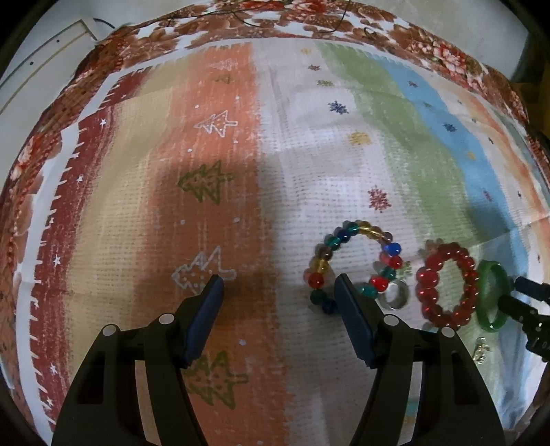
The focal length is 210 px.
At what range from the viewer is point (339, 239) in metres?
0.13

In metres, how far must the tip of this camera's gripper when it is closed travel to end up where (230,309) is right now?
0.04

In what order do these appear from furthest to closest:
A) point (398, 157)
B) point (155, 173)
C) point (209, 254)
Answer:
point (398, 157) → point (155, 173) → point (209, 254)

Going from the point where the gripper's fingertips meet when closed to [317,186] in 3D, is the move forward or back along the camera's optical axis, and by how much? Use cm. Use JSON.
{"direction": "forward", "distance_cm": 1.9}

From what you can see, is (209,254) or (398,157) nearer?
(209,254)

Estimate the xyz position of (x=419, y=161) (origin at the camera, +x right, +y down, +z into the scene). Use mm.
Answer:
(143, -66, 172)

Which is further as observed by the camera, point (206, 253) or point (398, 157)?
point (398, 157)

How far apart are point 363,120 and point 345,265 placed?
0.16 m

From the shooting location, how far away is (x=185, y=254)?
0.13m

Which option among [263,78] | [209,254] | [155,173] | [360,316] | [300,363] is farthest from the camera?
[263,78]

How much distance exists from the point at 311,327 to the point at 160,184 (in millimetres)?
150

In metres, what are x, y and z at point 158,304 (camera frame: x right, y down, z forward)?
(-0.076, 0.050, 0.111)

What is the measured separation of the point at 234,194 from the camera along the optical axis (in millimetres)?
145

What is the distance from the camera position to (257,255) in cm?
12.9

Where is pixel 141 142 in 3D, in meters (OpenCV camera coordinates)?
(-0.136, -0.084, 0.166)

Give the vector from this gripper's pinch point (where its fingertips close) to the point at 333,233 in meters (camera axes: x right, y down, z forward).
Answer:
(0.036, -0.030, 0.006)

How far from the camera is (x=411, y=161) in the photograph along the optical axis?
17.1 centimetres

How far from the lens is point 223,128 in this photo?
172mm

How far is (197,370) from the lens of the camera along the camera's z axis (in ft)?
0.32

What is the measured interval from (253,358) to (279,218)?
90 mm

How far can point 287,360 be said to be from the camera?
0.10 metres

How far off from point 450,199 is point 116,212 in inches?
12.04

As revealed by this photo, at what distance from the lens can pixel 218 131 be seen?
0.558 feet

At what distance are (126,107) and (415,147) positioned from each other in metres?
0.34

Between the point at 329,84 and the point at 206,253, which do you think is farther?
the point at 329,84

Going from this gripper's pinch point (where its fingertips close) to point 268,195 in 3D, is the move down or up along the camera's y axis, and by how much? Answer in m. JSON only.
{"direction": "up", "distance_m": 0.056}
